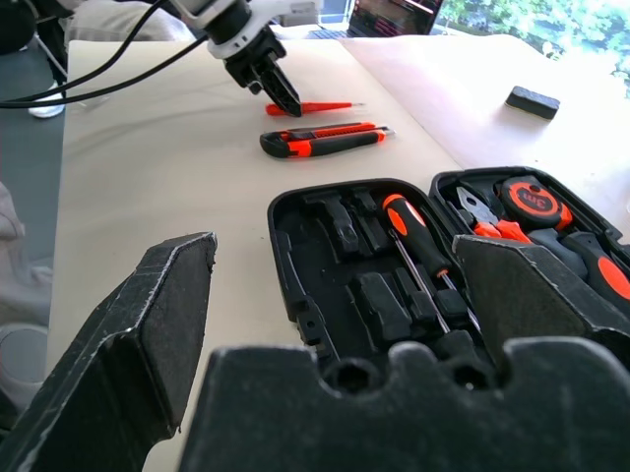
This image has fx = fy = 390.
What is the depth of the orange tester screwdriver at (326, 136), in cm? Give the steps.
Actual size ~ 2.9 cm
Endpoints: (325, 127), (328, 154)
Apparent size = sqrt((328 - 325)**2 + (154 - 127)**2) = 27 px
Distance = focal length * actual size / apparent size = 390 * 2.9 / 27 = 41.9 cm
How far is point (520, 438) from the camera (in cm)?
4.2
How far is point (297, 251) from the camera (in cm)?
29.1
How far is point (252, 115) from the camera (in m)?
0.42
